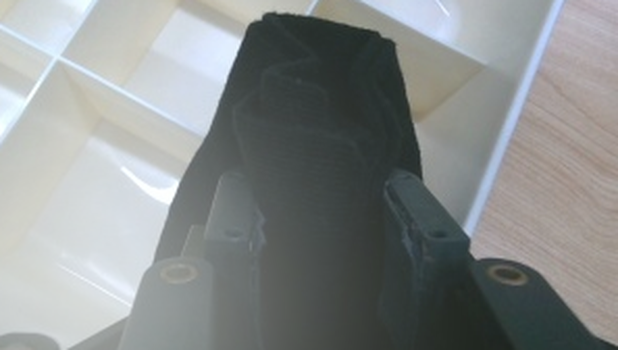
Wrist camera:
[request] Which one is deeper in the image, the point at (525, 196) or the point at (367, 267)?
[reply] The point at (525, 196).
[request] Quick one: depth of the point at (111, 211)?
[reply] Approx. 161 millimeters.
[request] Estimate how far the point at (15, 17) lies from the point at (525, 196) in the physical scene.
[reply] Approx. 218 millimeters.
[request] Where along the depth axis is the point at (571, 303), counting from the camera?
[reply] Approx. 183 millimeters.
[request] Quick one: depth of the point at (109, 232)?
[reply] Approx. 159 millimeters.
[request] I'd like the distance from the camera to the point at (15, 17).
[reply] Approx. 171 millimeters.
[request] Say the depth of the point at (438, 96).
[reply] Approx. 168 millimeters.
